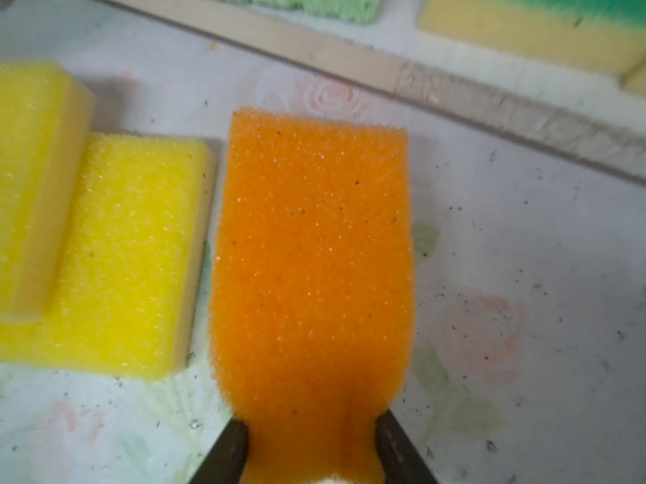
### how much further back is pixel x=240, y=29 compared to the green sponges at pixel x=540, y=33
2.3 centimeters

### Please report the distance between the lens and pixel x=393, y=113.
17.0 centimeters

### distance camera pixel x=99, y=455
13.1 centimeters

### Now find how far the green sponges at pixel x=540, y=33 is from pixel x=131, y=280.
18.3 centimeters

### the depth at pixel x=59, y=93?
13.0 centimeters

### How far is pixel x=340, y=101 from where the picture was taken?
17.2 centimeters

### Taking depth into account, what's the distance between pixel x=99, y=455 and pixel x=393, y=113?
24.1 centimeters

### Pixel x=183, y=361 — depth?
13.6 centimeters

